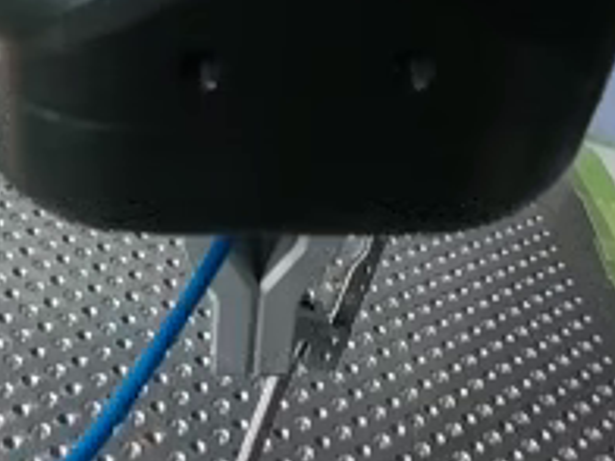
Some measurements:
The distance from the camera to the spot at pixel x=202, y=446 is 16.5in.
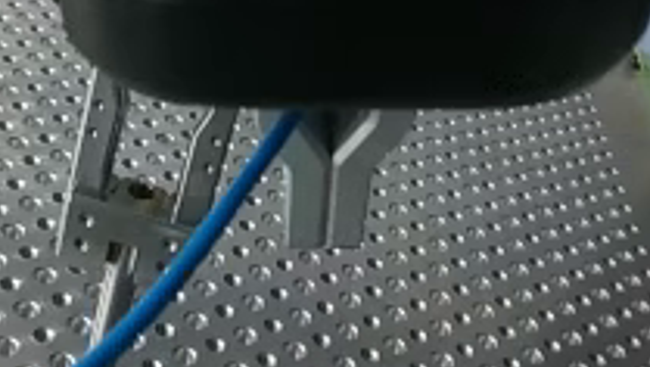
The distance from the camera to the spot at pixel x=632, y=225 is 20.8in.
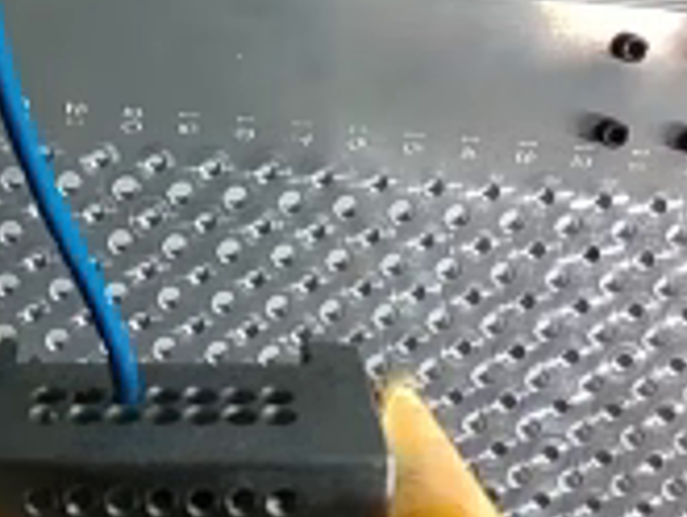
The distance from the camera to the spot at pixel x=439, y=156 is 17.9in.
